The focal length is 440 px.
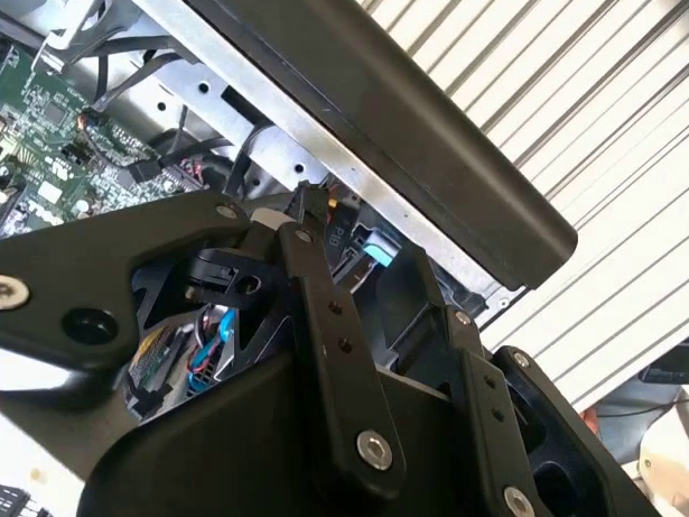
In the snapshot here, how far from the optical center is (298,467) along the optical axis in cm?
6.5

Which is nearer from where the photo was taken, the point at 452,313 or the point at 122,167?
the point at 452,313

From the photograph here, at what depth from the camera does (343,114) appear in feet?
0.52

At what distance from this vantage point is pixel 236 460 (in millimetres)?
61

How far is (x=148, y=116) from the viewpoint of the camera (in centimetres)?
30.9

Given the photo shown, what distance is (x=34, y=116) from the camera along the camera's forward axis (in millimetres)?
294

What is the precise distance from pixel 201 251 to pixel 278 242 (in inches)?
0.81

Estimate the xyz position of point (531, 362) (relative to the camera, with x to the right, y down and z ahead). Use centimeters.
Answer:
(5.0, 2.8, 11.8)

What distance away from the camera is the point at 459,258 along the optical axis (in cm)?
18.5

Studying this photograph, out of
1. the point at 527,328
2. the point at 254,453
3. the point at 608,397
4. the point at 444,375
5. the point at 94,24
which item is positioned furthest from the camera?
the point at 608,397

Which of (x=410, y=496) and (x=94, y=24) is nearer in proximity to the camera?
(x=410, y=496)

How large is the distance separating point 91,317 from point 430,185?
131 mm

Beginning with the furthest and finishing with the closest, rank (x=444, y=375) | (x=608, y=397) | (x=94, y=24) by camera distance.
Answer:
(x=608, y=397), (x=94, y=24), (x=444, y=375)

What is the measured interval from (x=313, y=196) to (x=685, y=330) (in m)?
0.44

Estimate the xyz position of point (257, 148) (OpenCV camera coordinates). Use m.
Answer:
(-0.046, -0.058, 0.232)

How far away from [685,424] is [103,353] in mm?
848

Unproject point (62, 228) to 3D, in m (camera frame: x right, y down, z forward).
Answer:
(-0.049, -0.005, 0.076)

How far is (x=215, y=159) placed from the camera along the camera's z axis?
0.30 m

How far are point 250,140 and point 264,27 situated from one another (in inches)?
3.51

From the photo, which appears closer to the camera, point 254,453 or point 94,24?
point 254,453

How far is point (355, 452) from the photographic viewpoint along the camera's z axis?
2.45 inches

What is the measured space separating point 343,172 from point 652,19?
0.919 ft

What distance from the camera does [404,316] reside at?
0.14 metres
